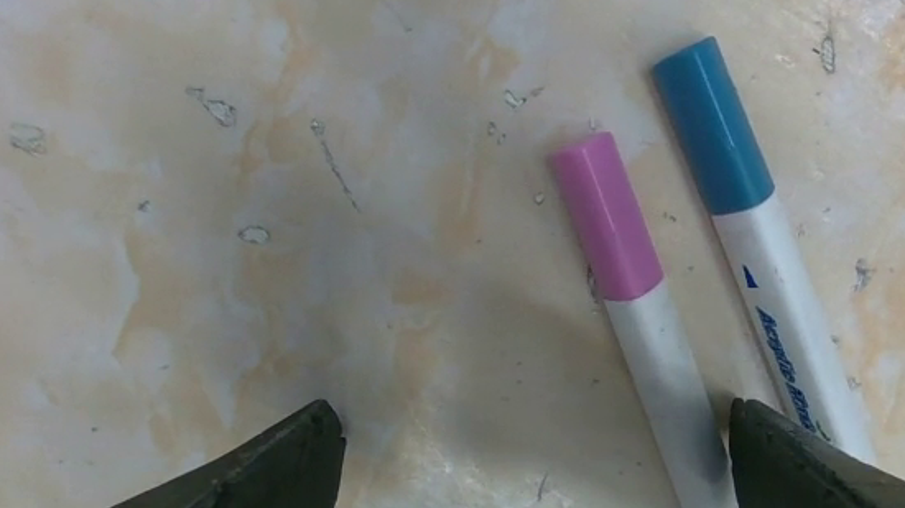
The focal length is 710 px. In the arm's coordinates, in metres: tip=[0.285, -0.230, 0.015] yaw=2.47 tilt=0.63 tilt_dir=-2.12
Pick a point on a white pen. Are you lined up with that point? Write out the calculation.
White pen: at (695, 84)
Going straight down, the gripper lands at: (536, 414)
Error right in the picture: about 0.029 m
Error up in the picture: about 0.066 m
Picture right, in the arm's axes = (cos(yaw), sin(yaw)) = (cos(2.47), sin(2.47)) = (-0.783, 0.622)
Picture up, in the arm's axes = (-sin(yaw), cos(yaw)) = (-0.622, -0.783)
Move = error right * picture right + error up * picture up = 0.029 * (-0.783, 0.622) + 0.066 * (-0.622, -0.783) = (-0.064, -0.034) m
Goal = tip + move = (0.285, -0.230) + (-0.064, -0.034) = (0.221, -0.264) m
Length of the move = sqrt((-0.064)^2 + (-0.034)^2) = 0.072 m
Lined up (within 0.02 m)? 0.072 >= 0.02, so no
